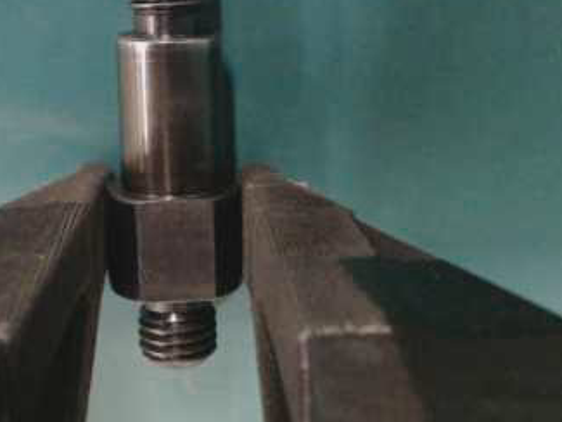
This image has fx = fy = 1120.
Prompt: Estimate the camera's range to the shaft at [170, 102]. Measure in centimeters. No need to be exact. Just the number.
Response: 16

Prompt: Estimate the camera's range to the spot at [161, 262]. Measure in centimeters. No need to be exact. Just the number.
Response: 16

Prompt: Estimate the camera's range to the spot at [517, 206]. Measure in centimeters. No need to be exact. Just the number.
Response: 17

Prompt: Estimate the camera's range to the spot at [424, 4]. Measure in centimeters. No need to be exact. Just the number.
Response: 16

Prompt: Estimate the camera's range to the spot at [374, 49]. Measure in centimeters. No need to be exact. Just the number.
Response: 16

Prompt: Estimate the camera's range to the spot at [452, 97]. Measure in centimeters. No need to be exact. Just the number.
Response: 16

